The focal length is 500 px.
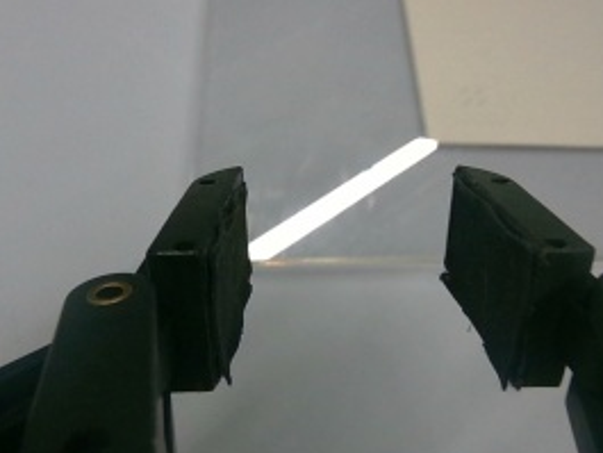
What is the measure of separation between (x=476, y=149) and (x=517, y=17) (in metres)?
0.088

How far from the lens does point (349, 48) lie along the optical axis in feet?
0.723

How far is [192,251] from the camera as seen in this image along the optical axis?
78mm

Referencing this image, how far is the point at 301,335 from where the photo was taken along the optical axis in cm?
15.5

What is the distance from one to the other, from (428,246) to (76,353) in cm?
13.1

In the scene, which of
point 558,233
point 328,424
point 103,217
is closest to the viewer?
point 558,233

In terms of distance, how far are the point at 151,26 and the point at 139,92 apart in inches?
1.61

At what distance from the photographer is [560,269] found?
76 mm

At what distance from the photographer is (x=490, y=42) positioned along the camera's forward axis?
224 millimetres

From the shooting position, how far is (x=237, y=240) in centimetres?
10.0

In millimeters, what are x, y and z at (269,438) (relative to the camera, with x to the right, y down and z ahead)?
(-9, 60, 141)

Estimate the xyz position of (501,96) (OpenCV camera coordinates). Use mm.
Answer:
(86, -55, 208)

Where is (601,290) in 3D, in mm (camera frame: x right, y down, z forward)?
(45, 10, 72)

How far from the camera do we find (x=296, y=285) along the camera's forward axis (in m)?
0.164

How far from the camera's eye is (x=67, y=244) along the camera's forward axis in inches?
6.68

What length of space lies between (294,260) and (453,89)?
10.5 centimetres

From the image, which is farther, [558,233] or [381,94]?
[381,94]

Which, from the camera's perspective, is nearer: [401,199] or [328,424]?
[328,424]

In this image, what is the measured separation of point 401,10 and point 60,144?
0.535 ft

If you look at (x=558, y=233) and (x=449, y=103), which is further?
(x=449, y=103)

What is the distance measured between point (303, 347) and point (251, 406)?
2.3cm

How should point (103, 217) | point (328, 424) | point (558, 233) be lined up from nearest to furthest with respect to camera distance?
point (558, 233) → point (328, 424) → point (103, 217)

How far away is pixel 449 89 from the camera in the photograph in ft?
0.685
